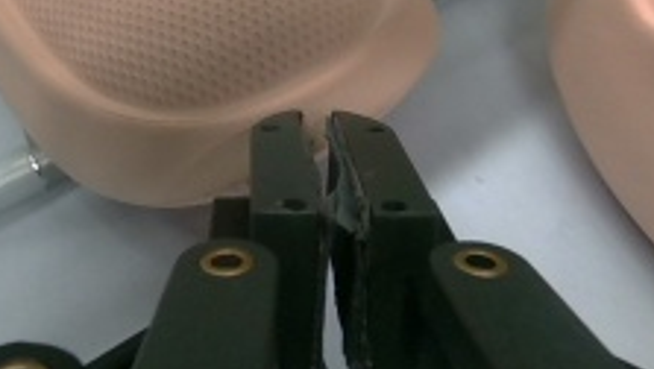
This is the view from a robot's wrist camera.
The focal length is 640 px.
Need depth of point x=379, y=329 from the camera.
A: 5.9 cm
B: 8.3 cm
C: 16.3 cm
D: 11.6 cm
B: 8.3 cm
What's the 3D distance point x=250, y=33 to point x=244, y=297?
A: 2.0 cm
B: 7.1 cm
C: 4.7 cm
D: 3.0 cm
B: 7.1 cm
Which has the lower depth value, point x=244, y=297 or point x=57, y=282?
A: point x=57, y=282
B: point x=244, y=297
B: point x=244, y=297
